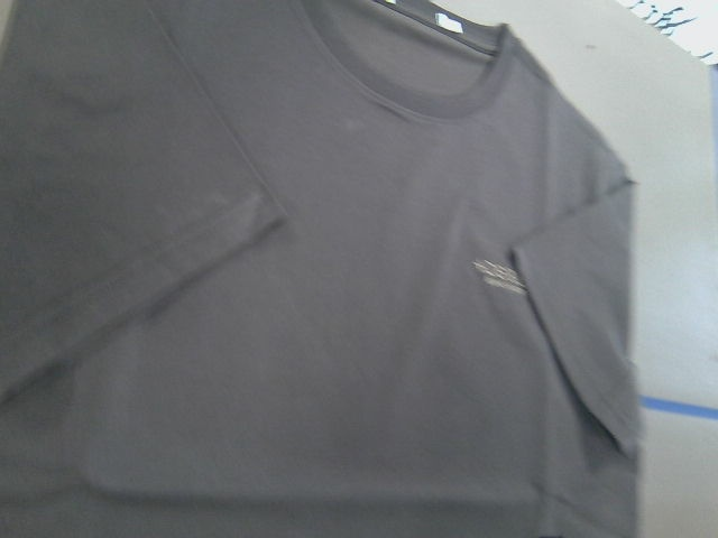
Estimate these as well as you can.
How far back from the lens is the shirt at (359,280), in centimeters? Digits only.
32.1

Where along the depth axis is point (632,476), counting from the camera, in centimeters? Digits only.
40.7

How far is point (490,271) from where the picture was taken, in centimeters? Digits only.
37.5

